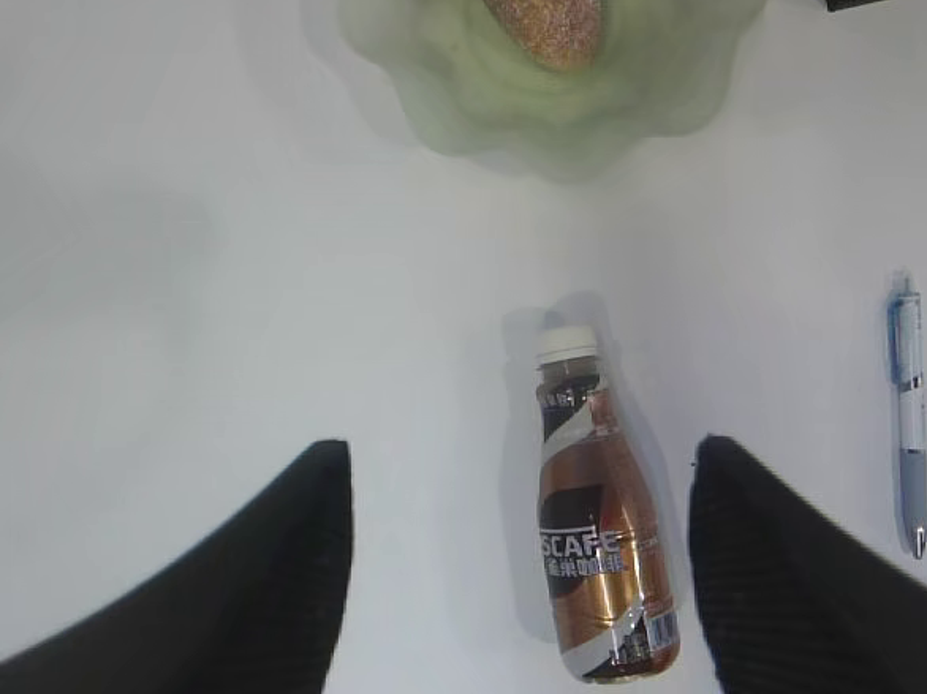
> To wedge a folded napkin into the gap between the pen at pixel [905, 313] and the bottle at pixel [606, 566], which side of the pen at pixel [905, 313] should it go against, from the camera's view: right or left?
left
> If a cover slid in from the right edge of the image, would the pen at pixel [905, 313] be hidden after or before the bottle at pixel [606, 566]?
before
